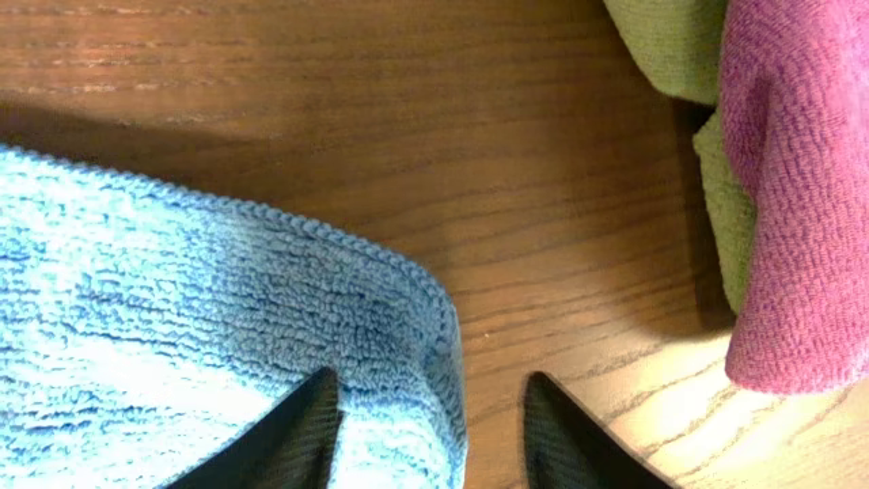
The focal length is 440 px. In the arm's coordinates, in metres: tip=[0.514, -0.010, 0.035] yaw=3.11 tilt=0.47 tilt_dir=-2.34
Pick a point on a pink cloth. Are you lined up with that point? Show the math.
Pink cloth: at (794, 61)
Where the gripper would land: (385, 345)
Offset right in the image: about 0.093 m
Offset up in the image: about 0.079 m
Image right, in the arm's axes = (cos(yaw), sin(yaw)) = (cos(3.11), sin(3.11)) = (-1.000, 0.032)
Image up, in the arm's axes = (-sin(yaw), cos(yaw)) = (-0.032, -1.000)
Move = offset right * image right + offset up * image up = 0.093 * (-1.000, 0.032) + 0.079 * (-0.032, -1.000) = (-0.096, -0.076) m
Target = tip + move = (0.514, -0.010) + (-0.096, -0.076) = (0.418, -0.086) m
Distance to move = sqrt((-0.096)^2 + (-0.076)^2) = 0.122 m
Lined up (within 0.02 m)? 0.122 >= 0.02, so no
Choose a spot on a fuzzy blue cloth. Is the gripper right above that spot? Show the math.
Fuzzy blue cloth: at (185, 296)
Where the gripper would land: (385, 345)
Offset right in the image: about -0.052 m
Offset up in the image: about 0.020 m
Image right, in the arm's axes = (cos(yaw), sin(yaw)) = (cos(3.11), sin(3.11)) = (-1.000, 0.032)
Image up, in the arm's axes = (-sin(yaw), cos(yaw)) = (-0.032, -1.000)
Move = offset right * image right + offset up * image up = -0.052 * (-1.000, 0.032) + 0.020 * (-0.032, -1.000) = (0.051, -0.022) m
Target = tip + move = (0.514, -0.010) + (0.051, -0.022) = (0.565, -0.032) m
Distance to move = sqrt(0.051^2 + (-0.022)^2) = 0.056 m
Lined up (within 0.02 m)? 0.056 >= 0.02, so no
